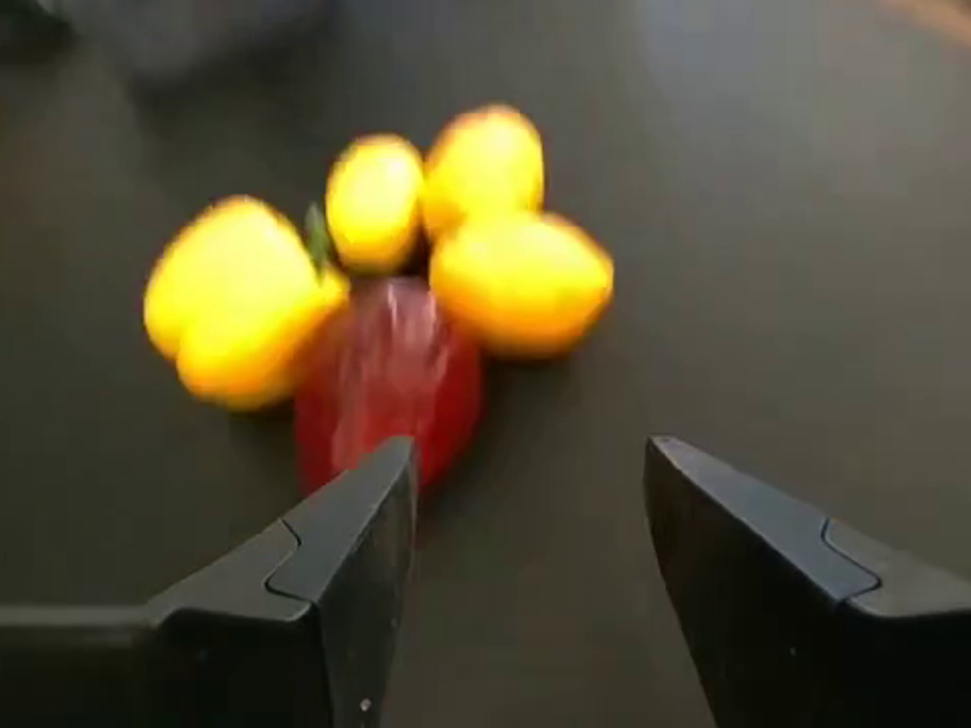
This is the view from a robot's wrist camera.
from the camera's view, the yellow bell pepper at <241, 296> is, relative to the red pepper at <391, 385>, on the left.
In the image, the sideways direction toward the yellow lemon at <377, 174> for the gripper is left.
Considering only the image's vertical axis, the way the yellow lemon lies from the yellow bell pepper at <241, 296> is up.
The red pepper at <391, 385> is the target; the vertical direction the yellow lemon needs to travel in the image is down.
